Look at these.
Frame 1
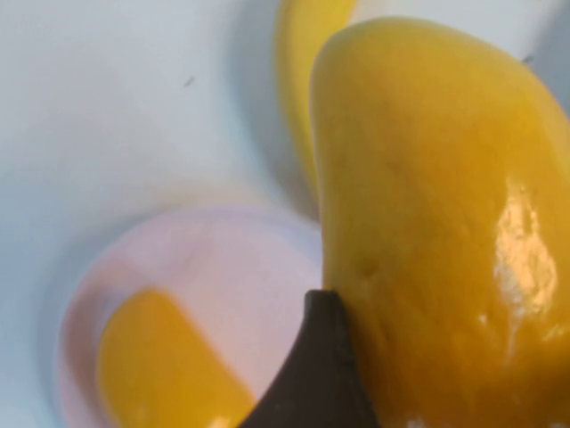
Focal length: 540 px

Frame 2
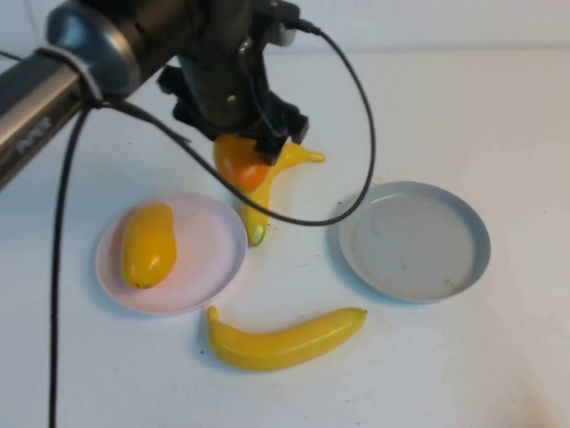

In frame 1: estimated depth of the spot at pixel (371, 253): 0.101m
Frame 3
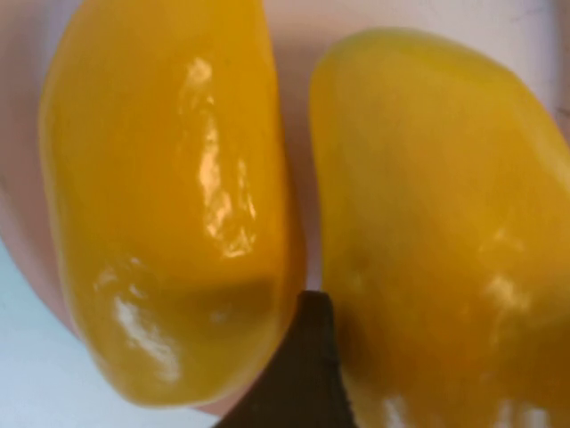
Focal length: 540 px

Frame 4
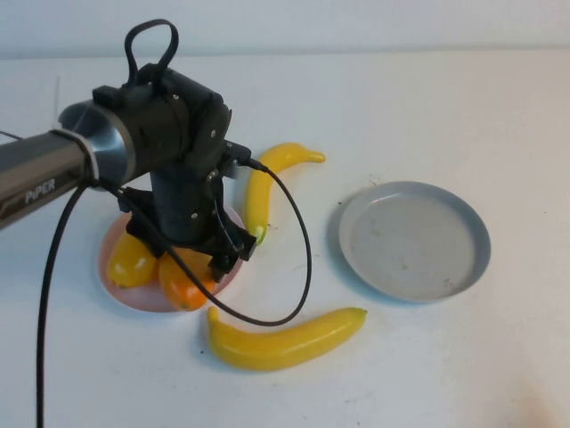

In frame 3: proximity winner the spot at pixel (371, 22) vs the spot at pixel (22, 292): The spot at pixel (371, 22)
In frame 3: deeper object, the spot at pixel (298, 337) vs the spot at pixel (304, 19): The spot at pixel (304, 19)
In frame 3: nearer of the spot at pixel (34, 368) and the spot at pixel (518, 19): The spot at pixel (518, 19)
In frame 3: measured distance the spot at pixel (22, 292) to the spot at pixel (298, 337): 0.161m
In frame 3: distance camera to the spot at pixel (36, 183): 0.181m
